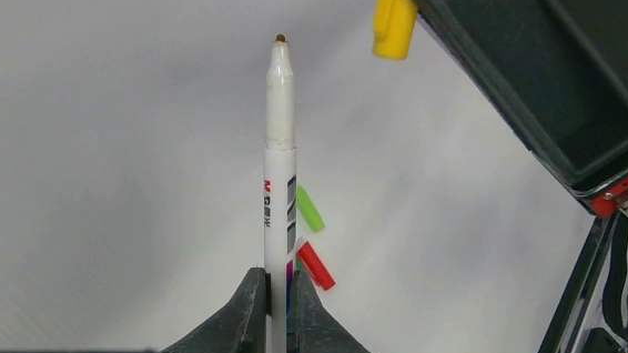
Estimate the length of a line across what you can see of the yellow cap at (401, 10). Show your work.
Real span: about 1.2 cm
Opposite edges: (376, 7), (416, 13)
Span in the image = sqrt((416 - 376)^2 + (13 - 7)^2) = 40 px
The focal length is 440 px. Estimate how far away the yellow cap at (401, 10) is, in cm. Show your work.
Depth = focal length * real span / span in the image = 440 * 1.2 / 40 = 13.2 cm
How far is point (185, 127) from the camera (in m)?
0.353
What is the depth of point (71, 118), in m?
0.318
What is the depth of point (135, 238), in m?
0.307
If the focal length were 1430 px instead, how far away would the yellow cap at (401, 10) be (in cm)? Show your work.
Depth = focal length * real span / span in the image = 1430 * 1.2 / 40 = 42.9 cm
